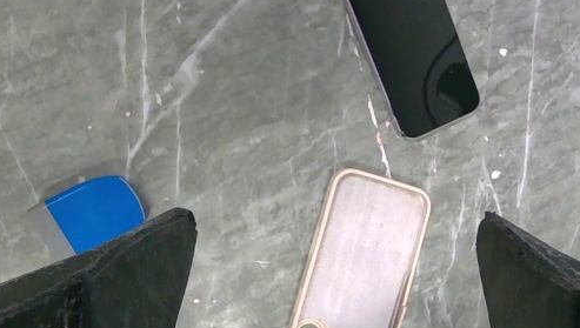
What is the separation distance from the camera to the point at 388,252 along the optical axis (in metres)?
0.358

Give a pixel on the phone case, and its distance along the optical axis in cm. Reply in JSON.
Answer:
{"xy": [358, 280], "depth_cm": 35.4}

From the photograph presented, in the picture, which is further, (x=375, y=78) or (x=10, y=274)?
(x=375, y=78)

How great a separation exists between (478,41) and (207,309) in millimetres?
272

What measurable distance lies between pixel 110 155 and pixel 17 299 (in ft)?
0.815

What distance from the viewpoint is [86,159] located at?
1.061 feet

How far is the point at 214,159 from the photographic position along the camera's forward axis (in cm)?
33.7

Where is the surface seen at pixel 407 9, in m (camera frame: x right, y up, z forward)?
(0.083, 0.109, 0.349)

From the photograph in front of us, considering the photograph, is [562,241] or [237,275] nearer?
[237,275]

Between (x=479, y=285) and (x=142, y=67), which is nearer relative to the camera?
(x=142, y=67)

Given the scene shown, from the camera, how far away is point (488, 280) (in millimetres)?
129

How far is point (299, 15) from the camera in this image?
345 millimetres

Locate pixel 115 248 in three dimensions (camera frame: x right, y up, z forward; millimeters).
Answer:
(-37, -18, 114)

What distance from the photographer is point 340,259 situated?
0.352 meters

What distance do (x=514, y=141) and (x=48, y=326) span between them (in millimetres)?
364

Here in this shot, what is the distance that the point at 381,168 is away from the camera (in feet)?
1.173

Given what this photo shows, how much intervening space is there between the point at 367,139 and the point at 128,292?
0.263 m

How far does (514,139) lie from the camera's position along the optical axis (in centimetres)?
37.7
